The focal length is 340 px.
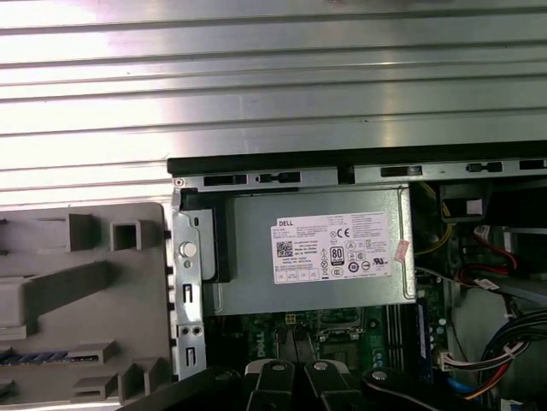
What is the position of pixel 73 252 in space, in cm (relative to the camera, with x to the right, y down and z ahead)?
(-22.2, 4.7, 37.0)

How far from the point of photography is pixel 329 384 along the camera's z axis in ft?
0.330

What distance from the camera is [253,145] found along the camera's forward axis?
385 mm

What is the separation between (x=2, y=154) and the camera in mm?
379

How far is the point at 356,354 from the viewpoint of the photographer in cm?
36.1

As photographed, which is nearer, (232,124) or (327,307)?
(327,307)

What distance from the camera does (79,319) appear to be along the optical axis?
368 millimetres

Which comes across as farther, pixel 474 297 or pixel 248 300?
pixel 474 297

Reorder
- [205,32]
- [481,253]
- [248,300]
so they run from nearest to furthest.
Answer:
[248,300], [481,253], [205,32]

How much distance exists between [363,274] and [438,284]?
0.188 metres

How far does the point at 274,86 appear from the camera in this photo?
0.389 metres

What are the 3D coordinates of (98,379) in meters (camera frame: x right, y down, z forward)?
(-0.187, 0.182, 0.357)

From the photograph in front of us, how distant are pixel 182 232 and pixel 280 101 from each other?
0.236 metres

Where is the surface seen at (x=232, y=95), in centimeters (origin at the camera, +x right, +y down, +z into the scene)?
(-4.7, -13.1, 38.7)

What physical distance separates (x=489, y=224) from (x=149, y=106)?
0.373m

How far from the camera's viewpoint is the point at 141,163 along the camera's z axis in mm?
382

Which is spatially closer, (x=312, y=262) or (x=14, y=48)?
(x=312, y=262)

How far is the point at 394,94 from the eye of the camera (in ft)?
1.284

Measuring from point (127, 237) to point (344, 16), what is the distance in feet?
1.149

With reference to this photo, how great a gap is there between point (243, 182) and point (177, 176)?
0.136 ft

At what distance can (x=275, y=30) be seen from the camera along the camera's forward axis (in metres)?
0.391

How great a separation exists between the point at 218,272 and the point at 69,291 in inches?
6.91

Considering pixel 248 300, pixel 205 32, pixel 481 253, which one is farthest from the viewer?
pixel 205 32
